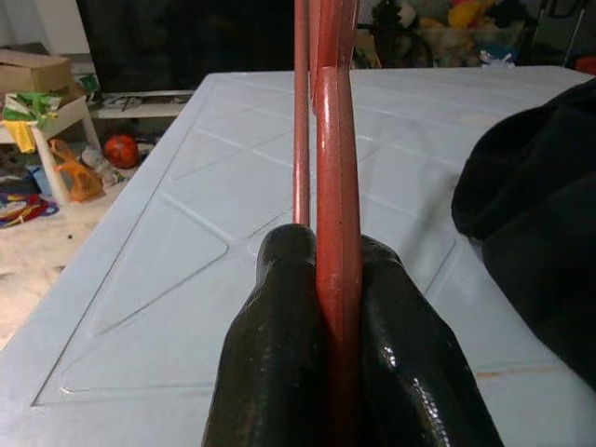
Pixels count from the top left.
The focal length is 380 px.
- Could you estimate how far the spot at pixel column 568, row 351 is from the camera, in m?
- ~0.157 m
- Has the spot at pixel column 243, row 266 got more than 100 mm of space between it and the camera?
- yes
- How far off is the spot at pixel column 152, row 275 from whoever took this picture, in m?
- ~0.204 m
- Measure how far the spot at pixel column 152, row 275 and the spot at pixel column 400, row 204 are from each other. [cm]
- ~17.5 cm
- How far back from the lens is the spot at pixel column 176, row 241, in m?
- ~0.233 m
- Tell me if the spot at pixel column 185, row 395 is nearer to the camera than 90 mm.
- no
